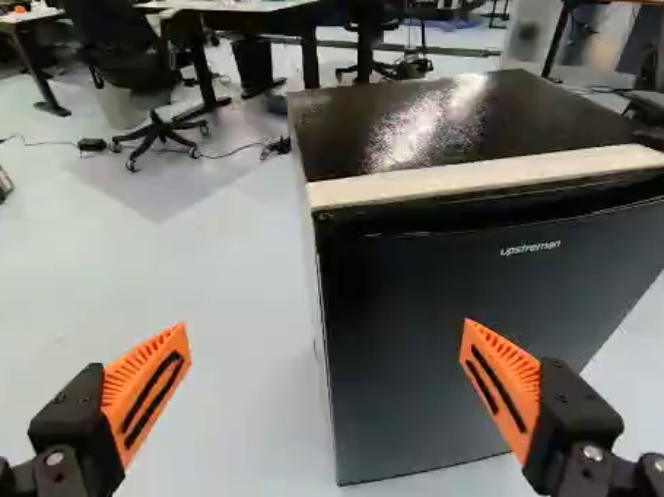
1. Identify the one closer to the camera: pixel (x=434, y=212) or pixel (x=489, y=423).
Pixel (x=434, y=212) is nearer.
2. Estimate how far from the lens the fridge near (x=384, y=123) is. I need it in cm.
It's 49.6 centimetres away.
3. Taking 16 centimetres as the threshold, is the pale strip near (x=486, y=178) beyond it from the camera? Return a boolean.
True
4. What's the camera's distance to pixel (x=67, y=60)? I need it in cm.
Depth: 460.5 centimetres.
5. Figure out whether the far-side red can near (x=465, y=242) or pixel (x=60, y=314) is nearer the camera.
I can't spot any far-side red can.
